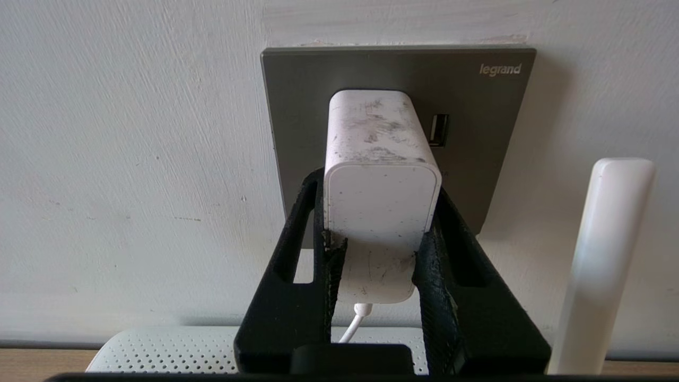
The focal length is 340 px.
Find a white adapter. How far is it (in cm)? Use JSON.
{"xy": [383, 174], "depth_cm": 8.8}
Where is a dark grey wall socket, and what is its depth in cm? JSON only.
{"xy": [463, 83], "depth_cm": 11.2}
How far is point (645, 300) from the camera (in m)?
0.191
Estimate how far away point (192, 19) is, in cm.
11.3
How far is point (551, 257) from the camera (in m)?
0.175
